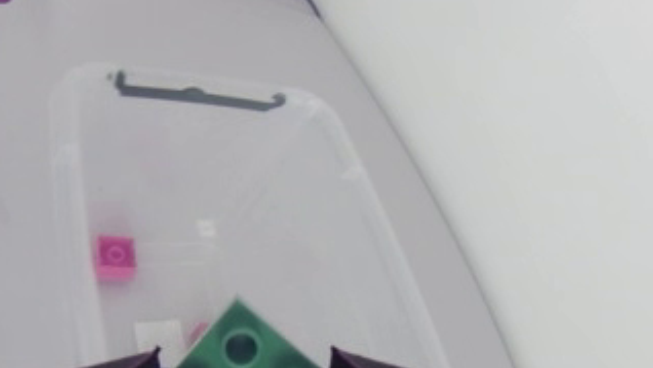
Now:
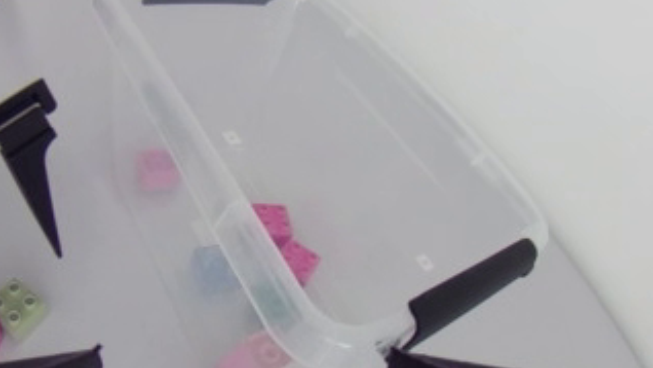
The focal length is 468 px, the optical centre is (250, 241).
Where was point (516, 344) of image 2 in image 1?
out of view
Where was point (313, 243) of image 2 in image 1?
hidden
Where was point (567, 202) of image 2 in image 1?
[548, 354]
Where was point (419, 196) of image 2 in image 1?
out of view
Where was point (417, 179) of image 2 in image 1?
out of view
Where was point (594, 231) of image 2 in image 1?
out of view
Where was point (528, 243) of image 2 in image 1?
out of view
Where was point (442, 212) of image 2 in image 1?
out of view
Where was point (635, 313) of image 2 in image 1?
out of view
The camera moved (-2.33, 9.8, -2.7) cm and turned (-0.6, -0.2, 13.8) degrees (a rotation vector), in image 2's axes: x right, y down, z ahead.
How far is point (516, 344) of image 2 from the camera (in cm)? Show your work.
Match in image 1: out of view, so can't triangulate
Depth by eye ≈ 41.4 cm
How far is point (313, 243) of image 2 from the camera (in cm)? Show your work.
Match in image 1: hidden, so can't triangulate
Depth by eye ≈ 41.5 cm
